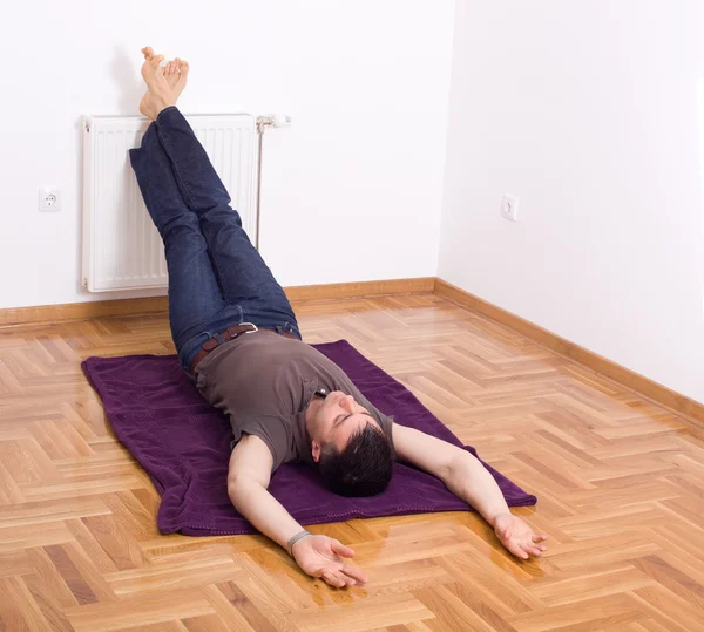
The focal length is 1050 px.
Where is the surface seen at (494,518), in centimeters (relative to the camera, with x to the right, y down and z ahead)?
(36, 51, 266)

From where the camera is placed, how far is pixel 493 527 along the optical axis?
8.78 ft

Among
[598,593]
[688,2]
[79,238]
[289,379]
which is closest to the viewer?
[598,593]

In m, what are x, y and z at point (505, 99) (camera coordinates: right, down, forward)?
(0.63, -0.89, 4.32)

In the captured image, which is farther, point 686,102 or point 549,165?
point 549,165

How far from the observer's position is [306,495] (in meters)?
2.74

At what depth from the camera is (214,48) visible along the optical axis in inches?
160

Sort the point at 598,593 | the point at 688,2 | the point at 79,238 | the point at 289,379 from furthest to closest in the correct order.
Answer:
the point at 79,238, the point at 688,2, the point at 289,379, the point at 598,593

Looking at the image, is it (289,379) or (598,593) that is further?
(289,379)

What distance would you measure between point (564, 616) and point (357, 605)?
1.51ft

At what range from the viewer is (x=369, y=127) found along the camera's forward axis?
4.50m

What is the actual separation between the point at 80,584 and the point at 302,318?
7.02ft

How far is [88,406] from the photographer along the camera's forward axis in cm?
328

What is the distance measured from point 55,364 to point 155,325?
0.57 meters

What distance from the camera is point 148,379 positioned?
3.50 metres

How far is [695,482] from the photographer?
10.1ft

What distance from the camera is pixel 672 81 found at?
349cm

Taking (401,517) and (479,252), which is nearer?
(401,517)

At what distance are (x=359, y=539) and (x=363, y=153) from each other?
230 cm

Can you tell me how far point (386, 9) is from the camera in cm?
439

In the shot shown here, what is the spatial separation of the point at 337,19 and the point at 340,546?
2.57 meters

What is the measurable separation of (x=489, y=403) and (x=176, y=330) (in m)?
1.08

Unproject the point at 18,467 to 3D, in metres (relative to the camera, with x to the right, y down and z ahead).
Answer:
(-0.90, 0.41, 2.84)
